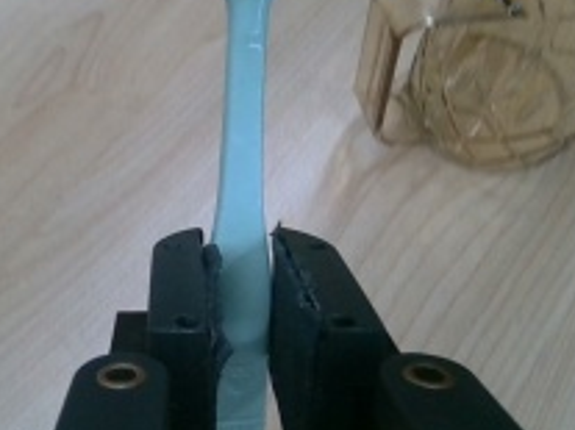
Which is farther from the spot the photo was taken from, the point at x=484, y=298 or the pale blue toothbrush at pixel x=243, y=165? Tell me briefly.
The point at x=484, y=298.
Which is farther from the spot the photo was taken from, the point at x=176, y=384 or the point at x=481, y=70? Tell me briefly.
The point at x=481, y=70.
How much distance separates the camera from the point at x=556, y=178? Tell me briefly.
It's 267 millimeters away.
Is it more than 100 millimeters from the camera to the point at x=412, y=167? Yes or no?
yes
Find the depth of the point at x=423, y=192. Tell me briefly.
Maybe 260 millimeters.
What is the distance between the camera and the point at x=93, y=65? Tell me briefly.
264 millimeters.
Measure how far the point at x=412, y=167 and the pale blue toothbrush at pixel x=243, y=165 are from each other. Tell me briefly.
Straight line: 174 millimeters.
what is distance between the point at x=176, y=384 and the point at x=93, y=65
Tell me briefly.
222 millimeters
